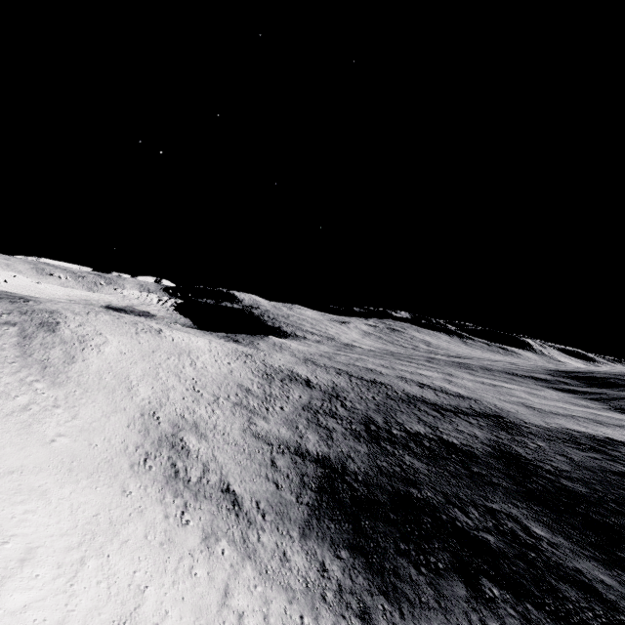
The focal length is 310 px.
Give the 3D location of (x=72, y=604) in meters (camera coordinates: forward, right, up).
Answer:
(17.12, -13.14, -16.03)

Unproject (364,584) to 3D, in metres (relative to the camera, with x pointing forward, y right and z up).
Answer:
(27.20, 4.55, -23.68)

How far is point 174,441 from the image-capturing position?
128 ft

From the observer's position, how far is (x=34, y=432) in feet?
98.0

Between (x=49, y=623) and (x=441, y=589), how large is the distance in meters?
28.0

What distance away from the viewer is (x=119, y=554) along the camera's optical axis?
22.5 metres

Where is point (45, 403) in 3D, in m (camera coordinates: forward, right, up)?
(34.06, -29.11, -9.95)

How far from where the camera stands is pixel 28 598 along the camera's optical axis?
16266 millimetres

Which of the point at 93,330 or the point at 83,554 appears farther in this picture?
the point at 93,330

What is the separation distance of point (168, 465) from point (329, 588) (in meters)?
20.6

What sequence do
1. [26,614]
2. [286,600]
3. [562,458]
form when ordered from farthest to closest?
1. [562,458]
2. [286,600]
3. [26,614]

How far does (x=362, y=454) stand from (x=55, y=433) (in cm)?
3849

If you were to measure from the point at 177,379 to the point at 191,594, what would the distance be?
118ft

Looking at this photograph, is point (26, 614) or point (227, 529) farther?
point (227, 529)

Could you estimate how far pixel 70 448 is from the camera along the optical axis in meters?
30.5

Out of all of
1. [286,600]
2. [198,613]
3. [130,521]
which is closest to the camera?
[198,613]

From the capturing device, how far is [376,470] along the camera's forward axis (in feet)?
145

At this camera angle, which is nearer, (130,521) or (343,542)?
(130,521)

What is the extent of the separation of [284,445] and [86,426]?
25.0 m

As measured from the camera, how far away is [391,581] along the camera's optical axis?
27578mm

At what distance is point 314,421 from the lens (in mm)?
55469

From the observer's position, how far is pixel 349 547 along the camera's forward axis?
103 feet

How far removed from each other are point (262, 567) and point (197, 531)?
6634 millimetres
